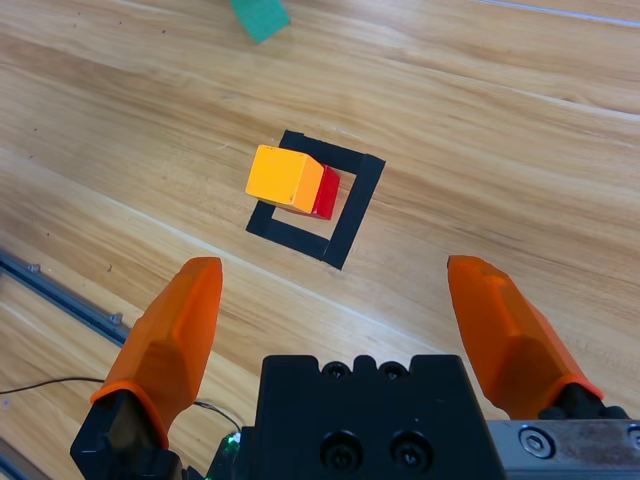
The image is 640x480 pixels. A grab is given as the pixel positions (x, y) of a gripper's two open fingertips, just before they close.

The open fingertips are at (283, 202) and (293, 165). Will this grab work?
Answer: No

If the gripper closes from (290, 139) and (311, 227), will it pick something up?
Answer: Yes

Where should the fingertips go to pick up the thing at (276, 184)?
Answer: [[277, 219], [299, 148]]

